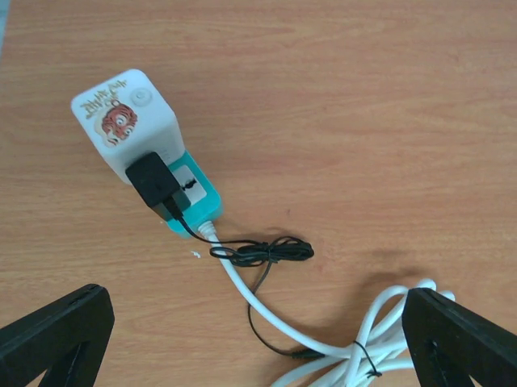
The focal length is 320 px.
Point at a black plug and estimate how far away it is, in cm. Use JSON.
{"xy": [155, 183], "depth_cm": 21.4}
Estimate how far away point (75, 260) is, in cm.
27.4
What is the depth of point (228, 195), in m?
0.296
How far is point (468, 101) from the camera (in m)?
0.335
